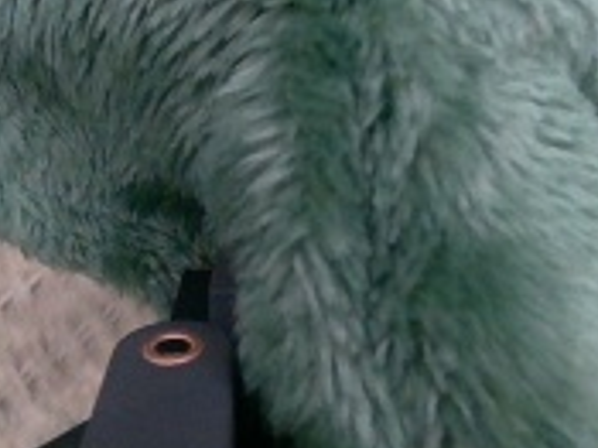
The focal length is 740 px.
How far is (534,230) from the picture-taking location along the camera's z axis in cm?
6.6

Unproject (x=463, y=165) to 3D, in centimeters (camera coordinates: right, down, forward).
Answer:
(1.5, -0.5, 6.6)

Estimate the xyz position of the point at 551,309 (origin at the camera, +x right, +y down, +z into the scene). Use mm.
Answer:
(22, 7, 65)

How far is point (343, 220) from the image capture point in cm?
7.1

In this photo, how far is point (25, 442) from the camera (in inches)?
9.47

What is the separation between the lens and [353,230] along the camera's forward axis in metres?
0.07

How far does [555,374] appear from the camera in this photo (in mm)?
64

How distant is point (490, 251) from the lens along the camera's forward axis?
6.6cm

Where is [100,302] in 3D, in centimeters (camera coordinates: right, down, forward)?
(-6.6, 2.6, 24.9)

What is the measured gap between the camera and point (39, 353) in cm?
24.6

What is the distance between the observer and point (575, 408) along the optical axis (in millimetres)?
64

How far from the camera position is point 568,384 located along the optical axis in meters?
0.06
